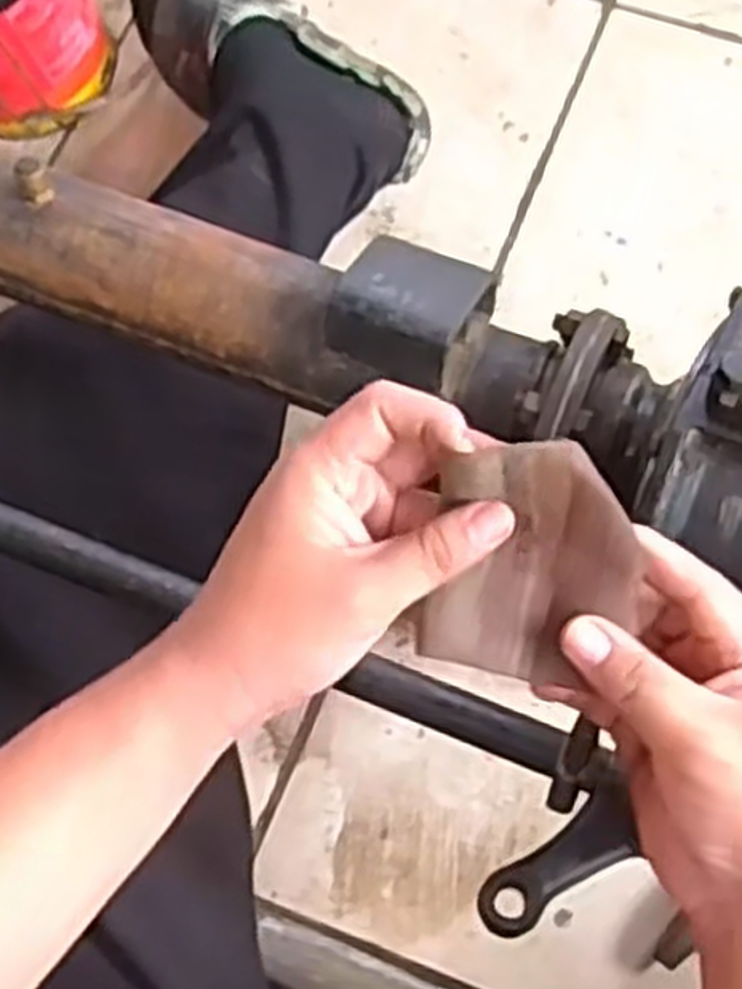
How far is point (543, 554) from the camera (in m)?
0.426
